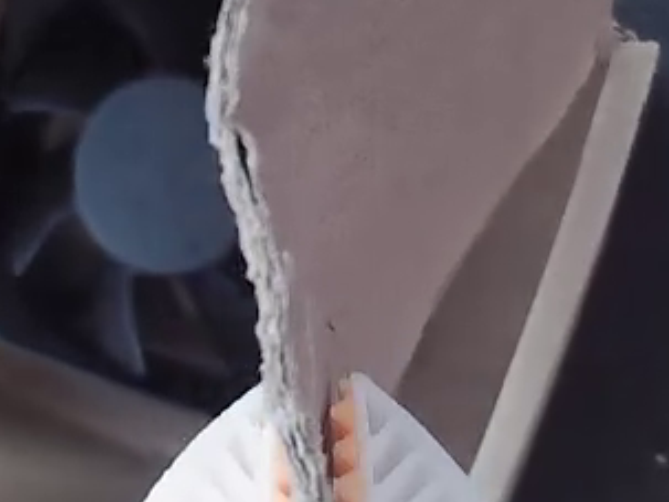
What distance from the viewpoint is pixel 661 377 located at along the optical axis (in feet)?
0.843

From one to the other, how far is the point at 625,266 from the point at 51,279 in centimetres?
12.5

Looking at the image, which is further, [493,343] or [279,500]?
[493,343]

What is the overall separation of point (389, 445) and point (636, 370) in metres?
0.137

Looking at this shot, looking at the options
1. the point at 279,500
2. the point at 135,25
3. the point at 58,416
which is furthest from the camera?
the point at 58,416

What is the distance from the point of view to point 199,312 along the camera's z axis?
264 mm

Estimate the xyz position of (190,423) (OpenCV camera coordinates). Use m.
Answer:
(-0.033, 0.040, 0.282)

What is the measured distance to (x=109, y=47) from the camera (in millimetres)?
254

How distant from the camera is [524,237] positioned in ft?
0.850

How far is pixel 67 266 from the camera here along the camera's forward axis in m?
0.261

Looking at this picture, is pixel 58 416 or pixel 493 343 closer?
pixel 493 343

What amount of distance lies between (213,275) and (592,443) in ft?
0.299

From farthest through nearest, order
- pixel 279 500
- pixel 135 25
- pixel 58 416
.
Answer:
pixel 58 416, pixel 135 25, pixel 279 500

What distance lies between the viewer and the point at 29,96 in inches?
10.10

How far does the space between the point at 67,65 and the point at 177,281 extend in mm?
53

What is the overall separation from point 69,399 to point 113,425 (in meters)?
0.013

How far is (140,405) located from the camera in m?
0.285

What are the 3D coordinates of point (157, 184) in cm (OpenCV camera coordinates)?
(-3.6, -1.4, 25.0)

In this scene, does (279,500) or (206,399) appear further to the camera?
(206,399)

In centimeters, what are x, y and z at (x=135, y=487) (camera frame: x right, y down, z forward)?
(-4.5, 5.3, 26.8)

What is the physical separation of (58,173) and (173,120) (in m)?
0.031

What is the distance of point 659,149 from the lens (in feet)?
0.831

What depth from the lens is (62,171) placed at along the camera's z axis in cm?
26.0
